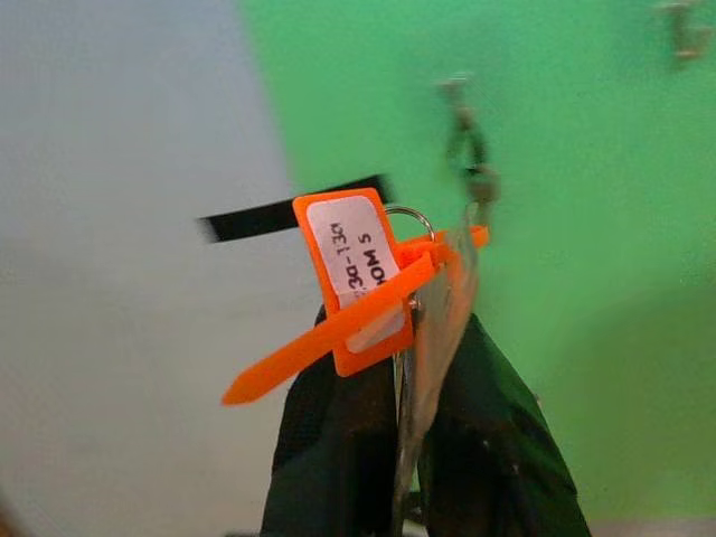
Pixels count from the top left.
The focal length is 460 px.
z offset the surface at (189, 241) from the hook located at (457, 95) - 6 cm
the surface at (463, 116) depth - 22 cm
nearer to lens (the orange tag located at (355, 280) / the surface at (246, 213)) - The orange tag located at (355, 280)
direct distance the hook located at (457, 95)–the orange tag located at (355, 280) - 17 cm
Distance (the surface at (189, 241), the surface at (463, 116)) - 17 cm
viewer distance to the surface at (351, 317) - 7 cm
